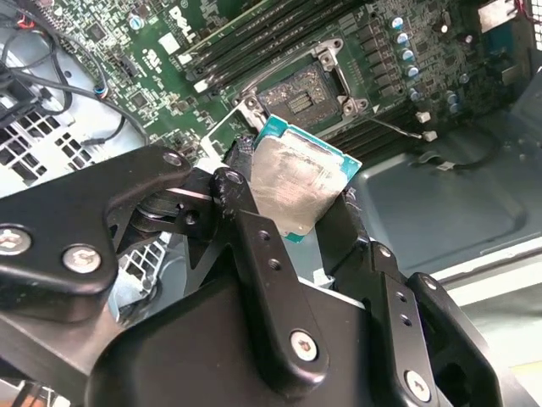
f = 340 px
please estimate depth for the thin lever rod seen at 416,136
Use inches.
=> That's 11.9 inches.
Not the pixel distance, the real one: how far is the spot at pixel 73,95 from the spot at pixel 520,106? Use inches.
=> Somewhere around 14.4 inches.
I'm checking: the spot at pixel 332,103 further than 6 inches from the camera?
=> yes
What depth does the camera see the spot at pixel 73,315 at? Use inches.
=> The depth is 2.3 inches.
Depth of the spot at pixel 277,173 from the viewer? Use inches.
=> About 5.6 inches.
